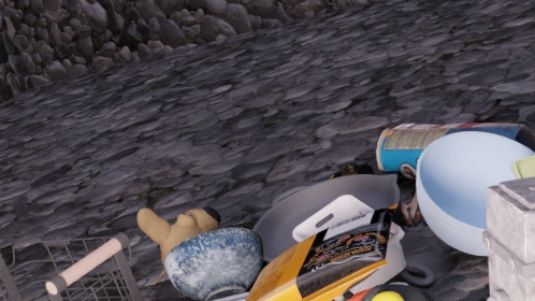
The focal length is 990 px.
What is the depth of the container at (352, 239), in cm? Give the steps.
Opposite edges: (291, 233), (403, 233)
True size ≈ 11.9 cm
Size in the image = 403 - 291 = 112 px
Distance from the camera = focal length × true size / size in the image = 990 × 11.9 / 112 = 105.2 cm
